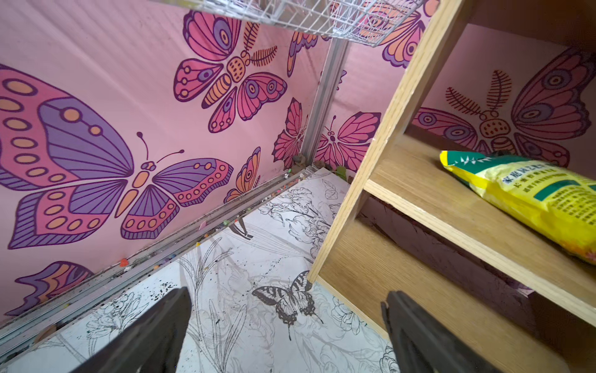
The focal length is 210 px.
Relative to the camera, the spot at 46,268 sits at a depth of 23.2 centimetres.
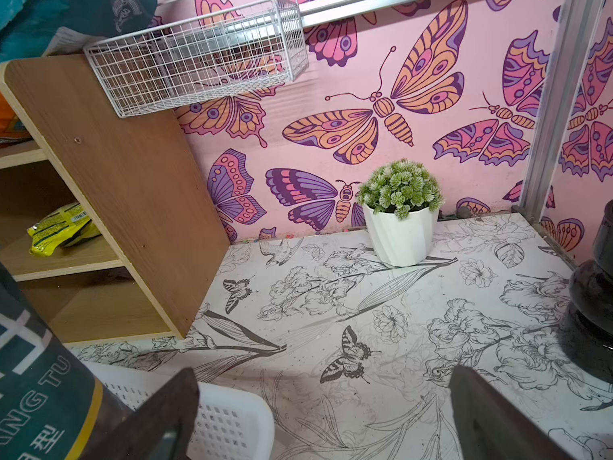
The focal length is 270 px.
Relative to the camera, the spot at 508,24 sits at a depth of 43.4 centimetres.
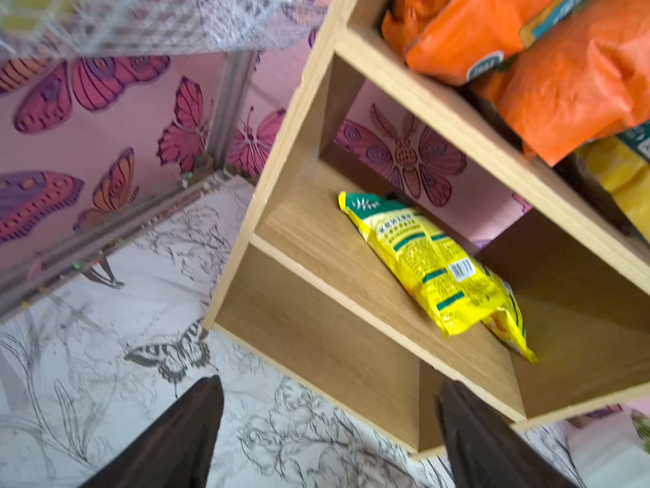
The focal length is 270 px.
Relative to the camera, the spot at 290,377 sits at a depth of 34.9 centimetres.
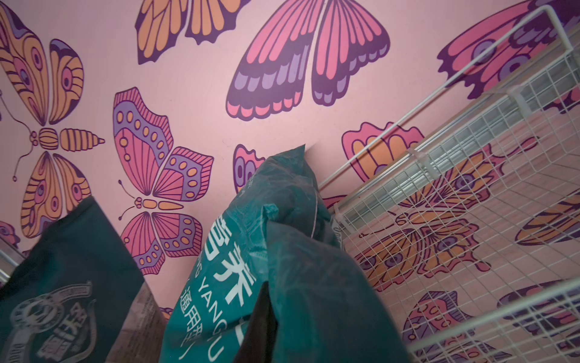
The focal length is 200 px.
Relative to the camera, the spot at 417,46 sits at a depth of 22.0 centimetres.
